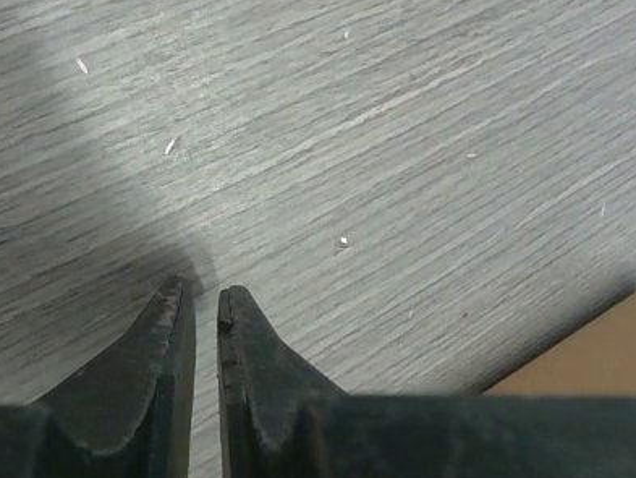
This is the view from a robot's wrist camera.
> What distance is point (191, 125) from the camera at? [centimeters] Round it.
14cm.
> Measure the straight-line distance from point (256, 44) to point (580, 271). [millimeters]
145mm.
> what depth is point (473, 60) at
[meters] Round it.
0.18m.
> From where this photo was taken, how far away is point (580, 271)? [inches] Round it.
9in.
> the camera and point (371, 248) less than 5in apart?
No.
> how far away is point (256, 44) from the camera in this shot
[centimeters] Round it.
14cm.
